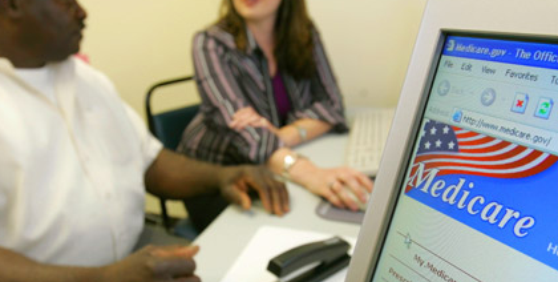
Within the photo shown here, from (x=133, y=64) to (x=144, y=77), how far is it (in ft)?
0.29

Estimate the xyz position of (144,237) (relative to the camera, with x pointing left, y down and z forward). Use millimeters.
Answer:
(361, 256, 1019)

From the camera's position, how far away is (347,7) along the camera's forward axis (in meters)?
1.59

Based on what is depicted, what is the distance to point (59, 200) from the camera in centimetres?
77

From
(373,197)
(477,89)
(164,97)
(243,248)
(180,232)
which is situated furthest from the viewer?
(164,97)

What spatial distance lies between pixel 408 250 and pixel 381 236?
2cm

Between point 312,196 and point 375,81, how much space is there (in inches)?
36.2

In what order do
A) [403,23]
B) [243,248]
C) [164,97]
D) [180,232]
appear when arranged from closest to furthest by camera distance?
[243,248] < [180,232] < [403,23] < [164,97]

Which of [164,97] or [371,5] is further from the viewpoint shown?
[164,97]

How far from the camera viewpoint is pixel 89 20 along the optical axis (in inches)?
74.3

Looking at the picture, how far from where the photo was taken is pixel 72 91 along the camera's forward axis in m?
0.87

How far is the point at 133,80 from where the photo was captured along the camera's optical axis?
197 cm

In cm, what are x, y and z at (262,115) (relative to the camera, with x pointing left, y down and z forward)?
(6, -9, 129)

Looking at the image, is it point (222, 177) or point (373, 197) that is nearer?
point (373, 197)

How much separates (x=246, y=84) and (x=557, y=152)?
108 centimetres

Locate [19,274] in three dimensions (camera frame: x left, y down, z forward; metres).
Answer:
(0.42, 0.21, 0.60)

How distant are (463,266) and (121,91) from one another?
78.9 inches

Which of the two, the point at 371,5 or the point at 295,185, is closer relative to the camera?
the point at 295,185

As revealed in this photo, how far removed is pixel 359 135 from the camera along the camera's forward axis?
1.18 meters

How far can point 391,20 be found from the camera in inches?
61.2

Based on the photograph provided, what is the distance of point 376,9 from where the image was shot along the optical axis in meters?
1.56

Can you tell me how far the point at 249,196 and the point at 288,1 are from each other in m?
0.82

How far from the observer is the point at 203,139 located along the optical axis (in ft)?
4.03
